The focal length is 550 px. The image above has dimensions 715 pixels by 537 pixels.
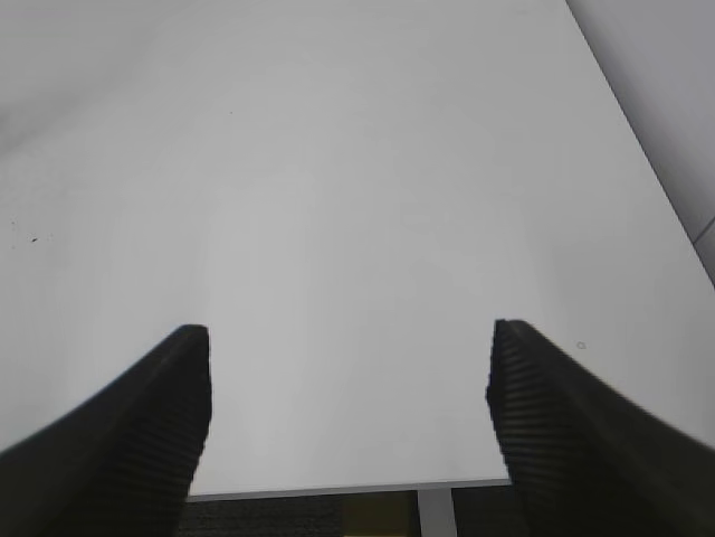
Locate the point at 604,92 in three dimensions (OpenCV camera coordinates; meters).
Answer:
(0.241, -0.153, 0.545)

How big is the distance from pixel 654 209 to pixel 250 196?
1.089 feet

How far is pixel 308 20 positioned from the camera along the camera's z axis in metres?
0.594

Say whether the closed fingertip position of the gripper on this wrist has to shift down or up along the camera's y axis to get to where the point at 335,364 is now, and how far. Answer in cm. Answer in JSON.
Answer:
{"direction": "down", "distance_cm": 5.2}

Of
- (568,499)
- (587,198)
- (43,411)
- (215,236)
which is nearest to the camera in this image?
(568,499)

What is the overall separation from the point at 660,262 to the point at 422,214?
185 millimetres

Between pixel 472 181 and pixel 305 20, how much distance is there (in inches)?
10.81

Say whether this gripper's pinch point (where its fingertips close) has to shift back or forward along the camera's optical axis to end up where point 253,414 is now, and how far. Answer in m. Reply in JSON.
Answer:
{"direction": "forward", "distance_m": 0.222}

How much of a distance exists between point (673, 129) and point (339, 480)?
436mm

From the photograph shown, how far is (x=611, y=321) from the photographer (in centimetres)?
39.2

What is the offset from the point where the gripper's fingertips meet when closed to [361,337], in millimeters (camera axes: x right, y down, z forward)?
(2, 36, 256)

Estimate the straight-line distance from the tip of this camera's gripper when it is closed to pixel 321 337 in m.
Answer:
0.258

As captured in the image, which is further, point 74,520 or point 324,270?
point 324,270

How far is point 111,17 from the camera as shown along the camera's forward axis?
0.583 metres

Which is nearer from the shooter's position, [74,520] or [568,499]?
[74,520]

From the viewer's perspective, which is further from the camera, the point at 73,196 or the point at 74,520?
the point at 73,196

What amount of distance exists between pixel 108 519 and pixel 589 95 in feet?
1.850

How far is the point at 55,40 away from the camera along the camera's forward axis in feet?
1.826

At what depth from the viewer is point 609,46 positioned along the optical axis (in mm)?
598

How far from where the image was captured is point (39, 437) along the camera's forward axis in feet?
0.253

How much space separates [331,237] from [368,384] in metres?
0.121

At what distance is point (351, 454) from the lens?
332mm

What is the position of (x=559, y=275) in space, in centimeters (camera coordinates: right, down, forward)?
(15.0, 2.1, 41.4)

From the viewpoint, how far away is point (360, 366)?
1.198 ft

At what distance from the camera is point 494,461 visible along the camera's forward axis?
333mm

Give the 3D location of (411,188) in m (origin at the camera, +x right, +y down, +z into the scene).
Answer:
(0.043, -0.050, 0.459)

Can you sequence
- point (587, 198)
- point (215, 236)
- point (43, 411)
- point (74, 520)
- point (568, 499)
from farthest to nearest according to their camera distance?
point (587, 198), point (215, 236), point (43, 411), point (568, 499), point (74, 520)
